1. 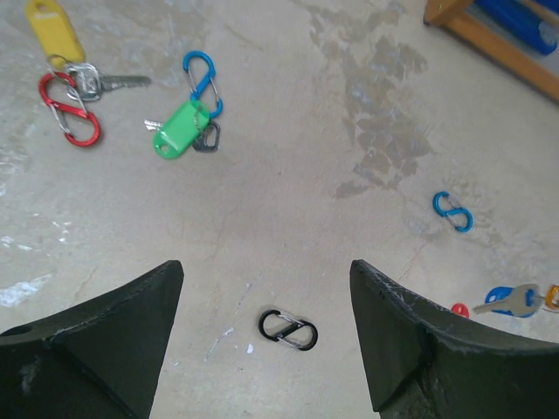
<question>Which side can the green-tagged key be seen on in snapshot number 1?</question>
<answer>Left.</answer>
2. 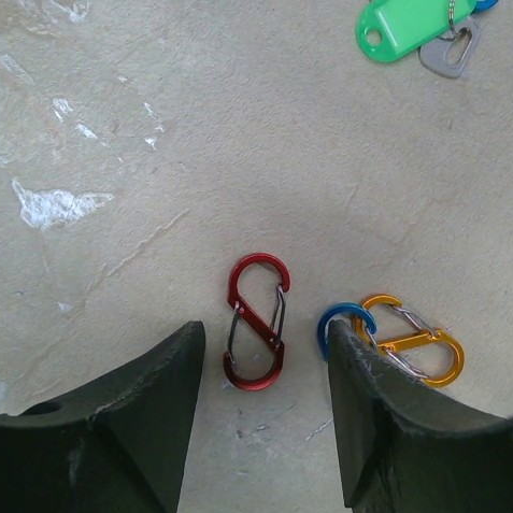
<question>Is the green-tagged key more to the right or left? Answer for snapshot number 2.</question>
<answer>Right.</answer>
